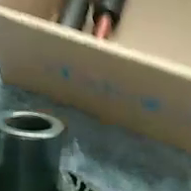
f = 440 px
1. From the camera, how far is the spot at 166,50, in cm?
About 27.5 cm
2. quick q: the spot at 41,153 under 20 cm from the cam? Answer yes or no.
Yes
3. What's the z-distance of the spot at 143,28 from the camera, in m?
About 0.288 m
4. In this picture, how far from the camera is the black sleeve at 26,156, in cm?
About 10.3 cm
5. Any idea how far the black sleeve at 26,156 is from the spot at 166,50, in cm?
About 18.6 cm
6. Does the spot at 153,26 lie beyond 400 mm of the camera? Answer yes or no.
No
